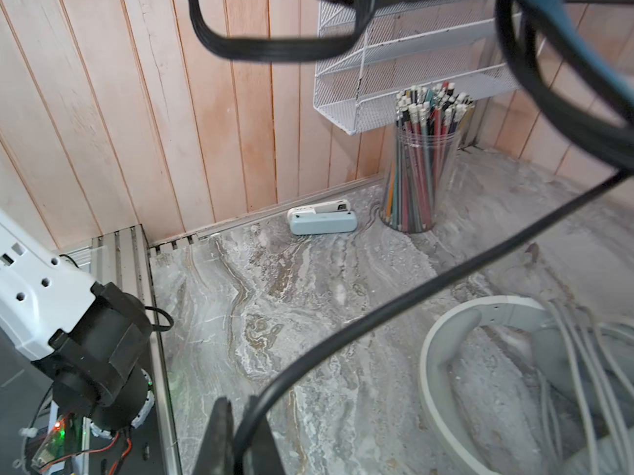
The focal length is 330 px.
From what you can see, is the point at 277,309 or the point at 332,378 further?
the point at 277,309

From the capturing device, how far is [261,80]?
21.00 inches

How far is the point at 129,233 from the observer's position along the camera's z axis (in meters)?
0.532

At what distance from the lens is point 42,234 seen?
1.534ft

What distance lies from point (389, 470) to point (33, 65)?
0.595 metres

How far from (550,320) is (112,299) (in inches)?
15.62

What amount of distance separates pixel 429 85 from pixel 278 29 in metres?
0.237

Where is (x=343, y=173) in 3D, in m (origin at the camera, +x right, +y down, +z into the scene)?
(0.047, -0.130, 0.732)

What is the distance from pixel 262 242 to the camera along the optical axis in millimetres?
529

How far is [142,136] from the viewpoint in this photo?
477 millimetres

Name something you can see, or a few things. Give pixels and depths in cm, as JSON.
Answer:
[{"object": "white headphones", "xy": [435, 398], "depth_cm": 32.7}, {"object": "pale stapler", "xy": [321, 216], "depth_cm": 53.8}]

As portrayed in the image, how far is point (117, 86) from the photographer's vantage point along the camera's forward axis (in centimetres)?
42.1

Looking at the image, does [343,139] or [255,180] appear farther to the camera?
[343,139]

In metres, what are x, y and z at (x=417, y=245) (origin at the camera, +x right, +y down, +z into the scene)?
(0.139, 0.010, 0.538)

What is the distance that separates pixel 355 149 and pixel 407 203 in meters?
0.224

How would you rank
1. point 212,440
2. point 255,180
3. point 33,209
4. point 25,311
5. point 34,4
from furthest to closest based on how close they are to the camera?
point 255,180 > point 33,209 > point 34,4 > point 25,311 > point 212,440

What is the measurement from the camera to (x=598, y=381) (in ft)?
0.974

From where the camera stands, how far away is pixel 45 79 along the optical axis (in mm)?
369
